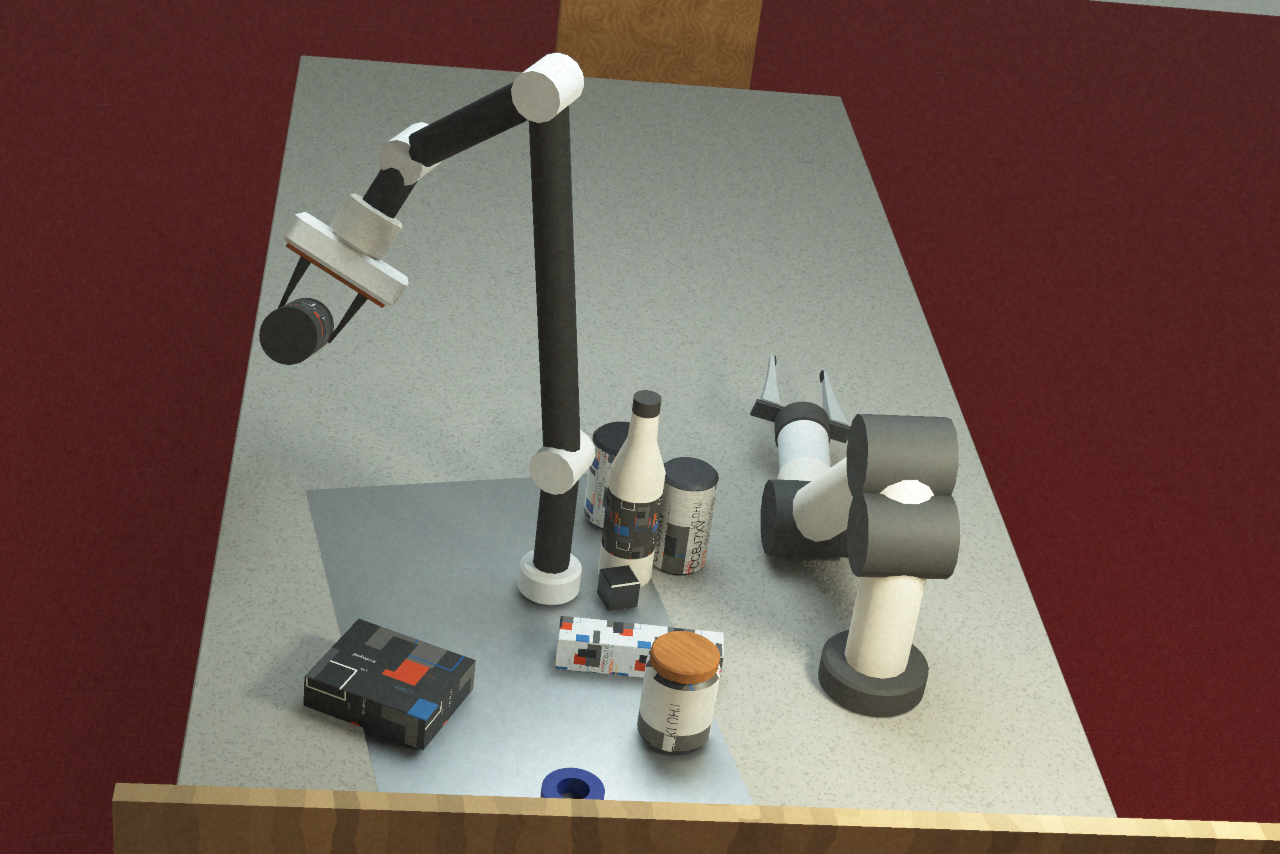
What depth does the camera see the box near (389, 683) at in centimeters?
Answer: 208
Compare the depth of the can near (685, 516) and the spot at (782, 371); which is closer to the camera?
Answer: can near (685, 516)
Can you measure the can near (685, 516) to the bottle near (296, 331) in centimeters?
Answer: 47
